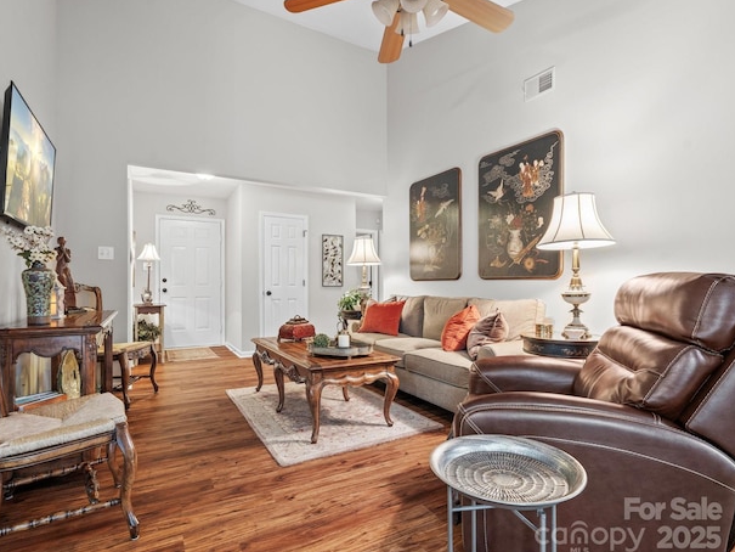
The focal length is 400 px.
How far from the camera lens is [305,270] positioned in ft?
19.7

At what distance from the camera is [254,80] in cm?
458

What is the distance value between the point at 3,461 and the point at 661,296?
95.9 inches

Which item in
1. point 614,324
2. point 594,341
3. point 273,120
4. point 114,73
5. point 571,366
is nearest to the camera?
point 571,366

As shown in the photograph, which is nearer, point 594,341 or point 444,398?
point 594,341

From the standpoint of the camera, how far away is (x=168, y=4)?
13.5 feet

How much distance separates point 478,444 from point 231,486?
140 cm

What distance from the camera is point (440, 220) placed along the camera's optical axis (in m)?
4.47

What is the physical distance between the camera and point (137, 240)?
5889mm

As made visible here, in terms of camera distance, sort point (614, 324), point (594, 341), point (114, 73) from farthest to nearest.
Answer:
point (114, 73)
point (614, 324)
point (594, 341)

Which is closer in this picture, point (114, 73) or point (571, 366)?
point (571, 366)

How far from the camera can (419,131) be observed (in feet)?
15.9

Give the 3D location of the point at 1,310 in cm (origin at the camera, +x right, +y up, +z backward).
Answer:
(-208, -20, -226)

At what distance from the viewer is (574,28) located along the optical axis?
3200mm

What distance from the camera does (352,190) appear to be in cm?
524

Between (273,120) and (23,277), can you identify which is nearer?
(23,277)

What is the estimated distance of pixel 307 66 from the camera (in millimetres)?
4906

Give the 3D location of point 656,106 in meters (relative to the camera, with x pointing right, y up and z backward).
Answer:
(1.91, 1.12, -2.70)

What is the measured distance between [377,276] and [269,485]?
19.0ft

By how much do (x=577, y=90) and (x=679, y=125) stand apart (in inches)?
33.0

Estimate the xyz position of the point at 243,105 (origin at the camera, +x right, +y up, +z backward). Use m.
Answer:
(-1.39, 1.91, -4.51)

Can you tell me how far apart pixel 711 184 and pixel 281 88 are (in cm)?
418

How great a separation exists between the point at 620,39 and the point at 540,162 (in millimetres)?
953
